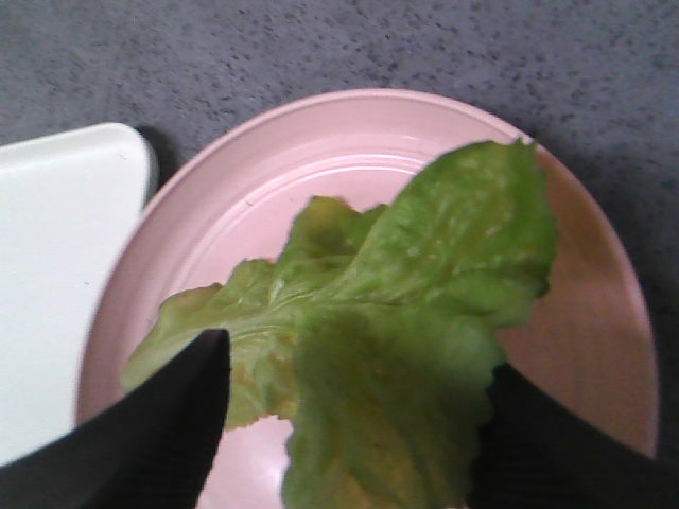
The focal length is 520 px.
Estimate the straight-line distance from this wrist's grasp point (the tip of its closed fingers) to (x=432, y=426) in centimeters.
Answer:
2.9

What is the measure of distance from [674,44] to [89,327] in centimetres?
23.5

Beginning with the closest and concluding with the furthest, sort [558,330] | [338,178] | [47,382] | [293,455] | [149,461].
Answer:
[149,461]
[293,455]
[558,330]
[338,178]
[47,382]

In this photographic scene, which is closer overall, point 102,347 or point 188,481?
point 188,481

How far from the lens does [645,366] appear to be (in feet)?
0.450

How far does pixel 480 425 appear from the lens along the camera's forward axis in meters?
0.093

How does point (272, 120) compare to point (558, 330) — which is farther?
point (272, 120)

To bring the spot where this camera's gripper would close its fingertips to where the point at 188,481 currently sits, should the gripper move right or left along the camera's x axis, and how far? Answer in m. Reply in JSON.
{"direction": "left", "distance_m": 0.025}

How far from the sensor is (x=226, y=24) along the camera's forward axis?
0.924 feet

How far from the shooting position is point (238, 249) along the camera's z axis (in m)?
0.217

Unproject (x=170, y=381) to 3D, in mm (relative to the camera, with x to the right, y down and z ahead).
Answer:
(-29, 25, 91)

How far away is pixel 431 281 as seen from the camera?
112 mm

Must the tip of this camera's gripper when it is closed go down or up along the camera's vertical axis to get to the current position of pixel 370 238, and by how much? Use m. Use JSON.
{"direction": "up", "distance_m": 0.030}

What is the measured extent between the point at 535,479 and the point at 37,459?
6.5 cm

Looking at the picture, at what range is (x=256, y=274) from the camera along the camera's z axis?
0.176m

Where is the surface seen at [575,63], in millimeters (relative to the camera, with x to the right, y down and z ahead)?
(84, -62, 187)

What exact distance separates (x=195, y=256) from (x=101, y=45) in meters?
0.186

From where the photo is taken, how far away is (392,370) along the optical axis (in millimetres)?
108

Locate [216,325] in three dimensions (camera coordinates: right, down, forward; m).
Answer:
(-0.037, 0.027, 0.162)

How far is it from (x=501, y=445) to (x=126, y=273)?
0.175 metres

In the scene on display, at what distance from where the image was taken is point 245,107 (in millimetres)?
254

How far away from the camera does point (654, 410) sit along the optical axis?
0.133 m

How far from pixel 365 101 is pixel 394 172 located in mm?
30

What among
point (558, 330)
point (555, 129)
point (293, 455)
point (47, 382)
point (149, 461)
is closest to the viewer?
point (149, 461)

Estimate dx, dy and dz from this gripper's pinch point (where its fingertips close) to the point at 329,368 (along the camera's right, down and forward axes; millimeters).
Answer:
(-2, -2, -5)

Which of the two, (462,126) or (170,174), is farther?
(170,174)

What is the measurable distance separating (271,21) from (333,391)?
21.2cm
